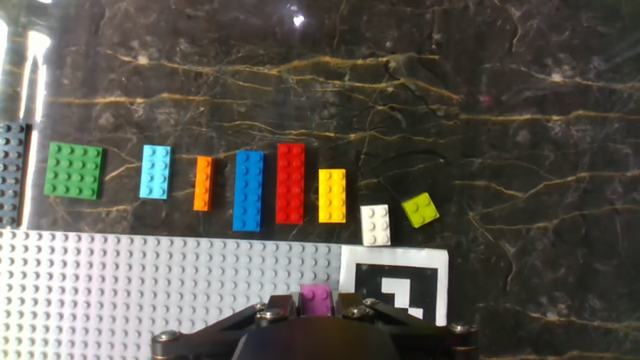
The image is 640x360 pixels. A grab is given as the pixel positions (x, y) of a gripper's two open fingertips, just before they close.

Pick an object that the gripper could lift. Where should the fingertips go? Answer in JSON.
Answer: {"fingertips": [[290, 132], [291, 235]]}

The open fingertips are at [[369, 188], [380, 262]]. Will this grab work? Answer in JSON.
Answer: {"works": true}

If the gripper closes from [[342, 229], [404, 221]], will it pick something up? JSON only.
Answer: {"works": false, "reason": "blocked"}

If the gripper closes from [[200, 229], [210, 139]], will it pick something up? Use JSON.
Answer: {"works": true}

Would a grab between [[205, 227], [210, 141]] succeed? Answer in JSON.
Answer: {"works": true}

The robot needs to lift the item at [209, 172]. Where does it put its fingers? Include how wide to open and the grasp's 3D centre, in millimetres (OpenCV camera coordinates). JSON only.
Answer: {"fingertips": [[203, 230], [209, 137]], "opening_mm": 57, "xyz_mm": [-71, 5, 276]}

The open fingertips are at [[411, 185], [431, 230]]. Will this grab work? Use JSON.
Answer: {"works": true}

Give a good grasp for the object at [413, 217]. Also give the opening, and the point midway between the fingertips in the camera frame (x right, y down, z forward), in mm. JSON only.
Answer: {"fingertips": [[411, 238], [424, 180]], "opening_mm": 37, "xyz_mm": [58, 20, 277]}

